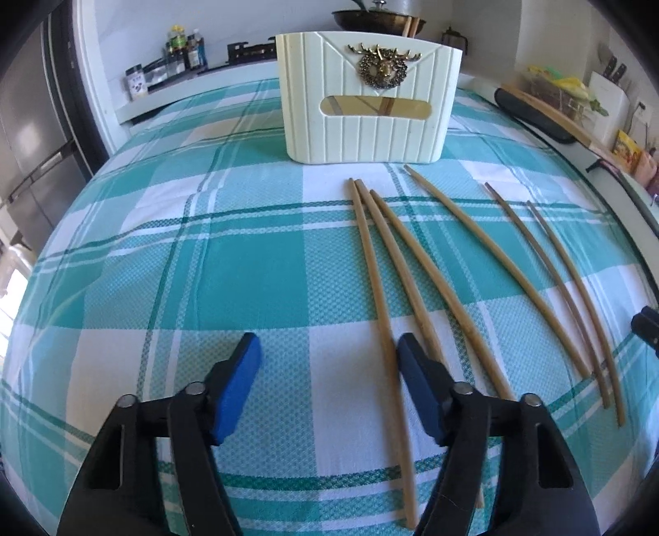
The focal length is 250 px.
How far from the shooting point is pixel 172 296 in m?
0.138

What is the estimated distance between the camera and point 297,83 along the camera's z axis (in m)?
0.158

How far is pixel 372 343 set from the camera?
122 mm

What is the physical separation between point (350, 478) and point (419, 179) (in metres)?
0.217

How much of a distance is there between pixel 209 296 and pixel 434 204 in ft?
0.577

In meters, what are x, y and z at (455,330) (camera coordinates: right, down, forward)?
(0.069, 0.031, 0.122)

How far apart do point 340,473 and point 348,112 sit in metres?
0.239

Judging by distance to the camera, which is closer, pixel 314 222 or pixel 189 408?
pixel 189 408

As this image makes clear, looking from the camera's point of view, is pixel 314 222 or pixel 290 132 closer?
pixel 314 222

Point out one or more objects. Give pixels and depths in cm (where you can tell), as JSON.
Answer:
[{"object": "cream utensil holder", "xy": [363, 103], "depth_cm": 17.3}, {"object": "teal plaid cloth", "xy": [185, 268], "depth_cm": 15.1}, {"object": "fridge", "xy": [33, 144]}]

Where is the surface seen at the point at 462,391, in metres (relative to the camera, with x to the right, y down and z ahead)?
(0.045, 0.039, 0.069)

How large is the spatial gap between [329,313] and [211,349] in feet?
0.215

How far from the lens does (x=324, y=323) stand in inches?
5.09

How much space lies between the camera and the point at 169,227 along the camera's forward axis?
0.575ft

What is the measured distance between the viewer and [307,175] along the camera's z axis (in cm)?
21.0

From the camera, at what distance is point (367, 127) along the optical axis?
0.631 ft

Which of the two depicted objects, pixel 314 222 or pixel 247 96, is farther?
pixel 247 96

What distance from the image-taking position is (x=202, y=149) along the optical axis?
260 mm
